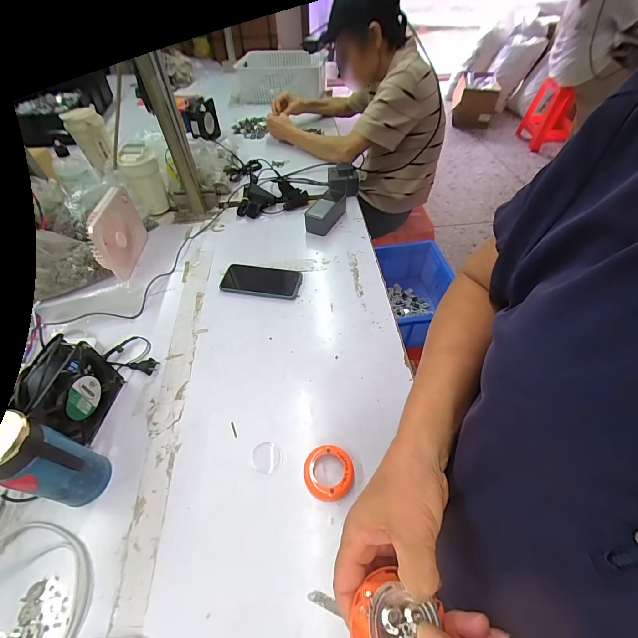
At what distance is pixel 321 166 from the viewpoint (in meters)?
0.952

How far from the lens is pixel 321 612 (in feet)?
1.163

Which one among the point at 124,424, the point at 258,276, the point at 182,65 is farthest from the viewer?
the point at 182,65

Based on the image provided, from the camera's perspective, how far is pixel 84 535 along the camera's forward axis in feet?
1.339

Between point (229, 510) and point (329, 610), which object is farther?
point (229, 510)

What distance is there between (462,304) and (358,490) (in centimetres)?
27.7

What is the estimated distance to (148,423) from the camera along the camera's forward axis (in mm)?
496

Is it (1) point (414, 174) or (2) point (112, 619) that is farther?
(1) point (414, 174)

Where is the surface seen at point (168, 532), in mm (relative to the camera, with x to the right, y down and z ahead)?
(-189, 269, 406)

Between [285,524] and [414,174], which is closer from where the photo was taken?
[285,524]

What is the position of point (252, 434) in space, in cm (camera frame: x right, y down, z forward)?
(-9.9, 17.1, 48.0)

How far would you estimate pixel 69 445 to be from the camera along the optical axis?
389 millimetres

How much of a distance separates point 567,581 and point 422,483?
3.32 inches

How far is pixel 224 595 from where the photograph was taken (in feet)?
1.197

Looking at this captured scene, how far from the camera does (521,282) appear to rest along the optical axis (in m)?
0.243

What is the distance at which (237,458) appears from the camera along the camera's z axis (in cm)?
45.8

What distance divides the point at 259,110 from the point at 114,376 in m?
1.272

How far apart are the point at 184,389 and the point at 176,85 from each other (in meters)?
1.514

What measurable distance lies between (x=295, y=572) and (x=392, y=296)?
0.793 metres

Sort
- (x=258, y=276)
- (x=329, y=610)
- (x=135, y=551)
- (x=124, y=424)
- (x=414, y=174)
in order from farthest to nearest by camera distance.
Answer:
(x=414, y=174)
(x=258, y=276)
(x=124, y=424)
(x=135, y=551)
(x=329, y=610)

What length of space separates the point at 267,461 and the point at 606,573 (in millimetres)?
371

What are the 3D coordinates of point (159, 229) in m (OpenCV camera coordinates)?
(-0.406, -0.227, 0.824)

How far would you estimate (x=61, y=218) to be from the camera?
72.1 centimetres
